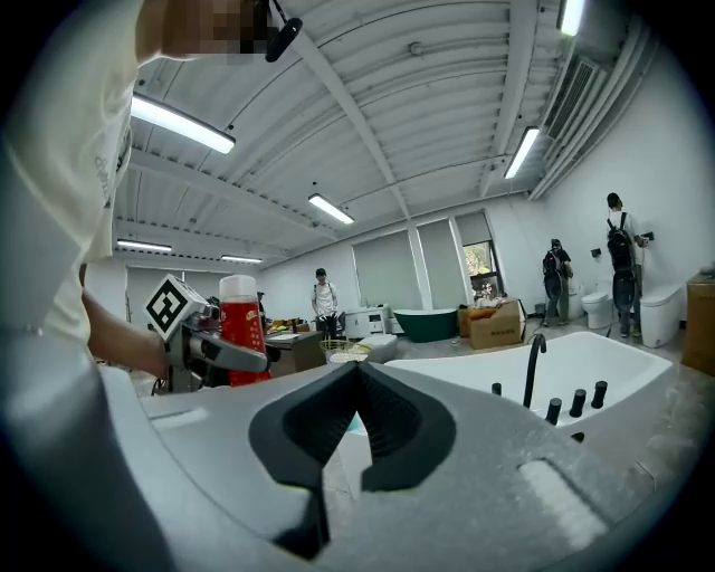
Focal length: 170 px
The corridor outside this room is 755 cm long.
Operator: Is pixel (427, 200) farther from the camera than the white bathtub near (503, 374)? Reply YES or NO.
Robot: YES
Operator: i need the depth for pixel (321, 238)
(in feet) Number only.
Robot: 14.5
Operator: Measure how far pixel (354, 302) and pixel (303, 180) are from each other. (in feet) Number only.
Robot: 9.6
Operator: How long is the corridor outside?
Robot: The corridor outside is 755 cm long.
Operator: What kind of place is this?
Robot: It is a large white indoor room with bathroom fixtures in it.
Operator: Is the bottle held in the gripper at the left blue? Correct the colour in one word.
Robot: Red
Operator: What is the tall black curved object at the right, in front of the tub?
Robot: A black faucet
